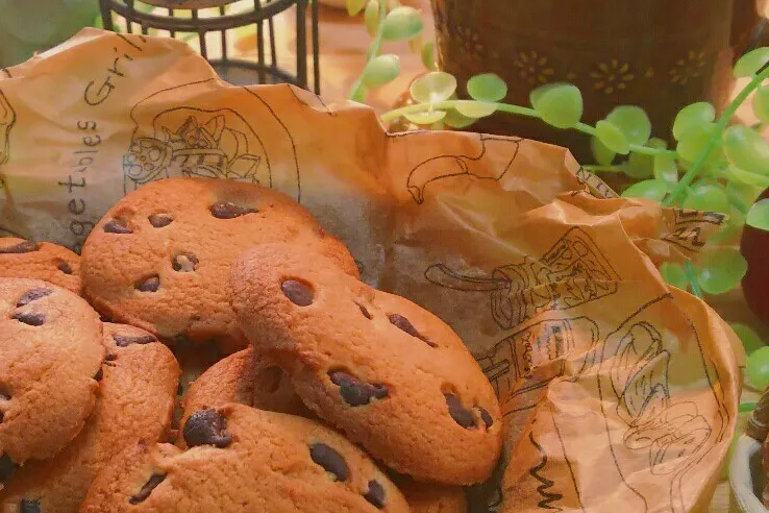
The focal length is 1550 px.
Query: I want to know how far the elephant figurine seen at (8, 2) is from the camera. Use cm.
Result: about 35.4 cm
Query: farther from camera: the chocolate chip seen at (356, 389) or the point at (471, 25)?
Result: the point at (471, 25)
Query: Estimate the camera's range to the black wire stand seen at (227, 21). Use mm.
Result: about 322 mm
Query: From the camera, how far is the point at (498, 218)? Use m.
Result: about 0.288 m
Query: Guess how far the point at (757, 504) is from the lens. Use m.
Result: about 0.262 m
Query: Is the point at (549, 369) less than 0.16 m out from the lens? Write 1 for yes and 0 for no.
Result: 0
